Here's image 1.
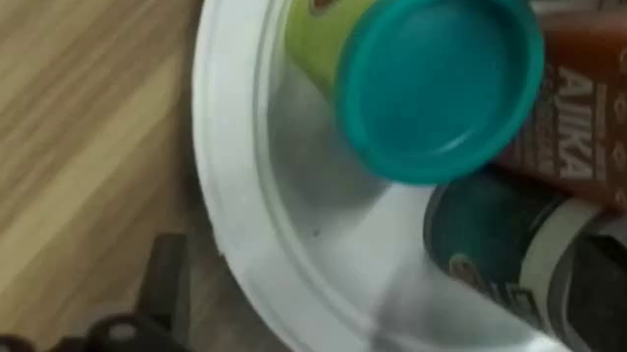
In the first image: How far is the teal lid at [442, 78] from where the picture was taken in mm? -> It's roughly 167 millimeters from the lens.
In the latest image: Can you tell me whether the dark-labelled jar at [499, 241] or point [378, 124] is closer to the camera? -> Point [378, 124] is nearer.
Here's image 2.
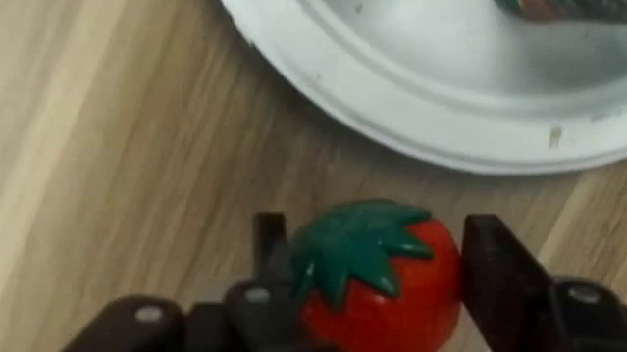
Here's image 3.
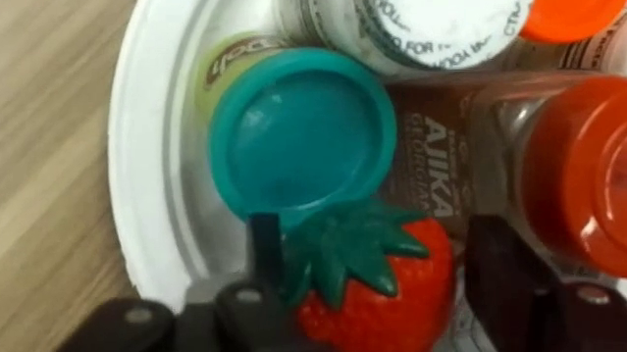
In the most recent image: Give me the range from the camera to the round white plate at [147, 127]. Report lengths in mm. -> 209 millimeters from the camera.
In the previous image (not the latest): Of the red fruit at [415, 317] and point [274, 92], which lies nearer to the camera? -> I'd say the red fruit at [415, 317].
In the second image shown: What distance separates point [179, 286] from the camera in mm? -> 216 millimeters.
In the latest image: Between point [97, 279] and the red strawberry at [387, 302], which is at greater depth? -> Point [97, 279] is more distant.
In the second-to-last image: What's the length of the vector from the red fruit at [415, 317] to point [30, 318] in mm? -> Looks like 115 millimeters.
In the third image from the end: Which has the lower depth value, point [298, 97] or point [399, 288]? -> The closer one is point [298, 97].
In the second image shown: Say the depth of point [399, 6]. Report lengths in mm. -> Looks like 210 millimeters.
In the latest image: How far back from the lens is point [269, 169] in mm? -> Point [269, 169] sits about 187 millimeters away.
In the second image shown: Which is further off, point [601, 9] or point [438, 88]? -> That's point [438, 88].
